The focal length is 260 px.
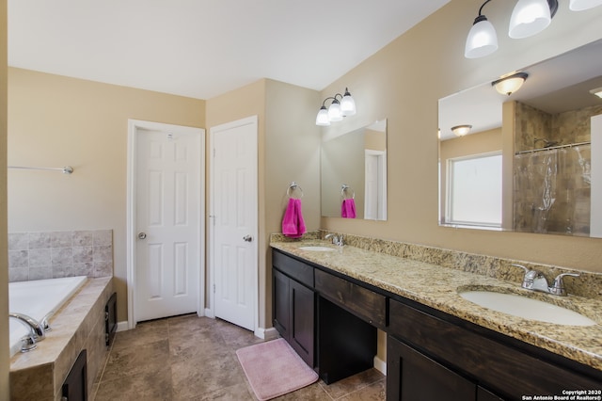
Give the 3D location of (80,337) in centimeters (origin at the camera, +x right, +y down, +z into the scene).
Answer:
(-132, 82, 154)

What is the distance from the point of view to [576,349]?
0.65 metres

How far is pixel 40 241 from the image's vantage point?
2291 millimetres

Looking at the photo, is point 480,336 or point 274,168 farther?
point 274,168

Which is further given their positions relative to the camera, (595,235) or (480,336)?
(595,235)

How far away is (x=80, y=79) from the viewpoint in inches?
96.1

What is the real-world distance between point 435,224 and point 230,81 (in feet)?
7.24

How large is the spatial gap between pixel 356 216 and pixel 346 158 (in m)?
0.55

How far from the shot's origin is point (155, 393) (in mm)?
1707

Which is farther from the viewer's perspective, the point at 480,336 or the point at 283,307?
the point at 283,307

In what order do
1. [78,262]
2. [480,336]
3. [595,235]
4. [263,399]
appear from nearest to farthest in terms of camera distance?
[480,336]
[595,235]
[263,399]
[78,262]

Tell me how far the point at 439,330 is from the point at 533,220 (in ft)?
2.31

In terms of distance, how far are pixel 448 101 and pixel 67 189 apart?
3.18m

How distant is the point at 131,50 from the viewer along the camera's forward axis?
2.01m

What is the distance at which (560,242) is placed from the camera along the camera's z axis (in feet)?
3.63

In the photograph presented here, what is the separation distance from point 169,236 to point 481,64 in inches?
119

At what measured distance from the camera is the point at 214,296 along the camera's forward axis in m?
2.84

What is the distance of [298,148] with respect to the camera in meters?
2.60

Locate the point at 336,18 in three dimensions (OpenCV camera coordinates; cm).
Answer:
(23, -116, 166)

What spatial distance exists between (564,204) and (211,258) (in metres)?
2.84

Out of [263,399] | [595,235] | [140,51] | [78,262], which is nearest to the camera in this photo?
[595,235]

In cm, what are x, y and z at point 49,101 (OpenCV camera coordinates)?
(-227, -90, 234)

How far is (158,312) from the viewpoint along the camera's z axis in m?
2.78
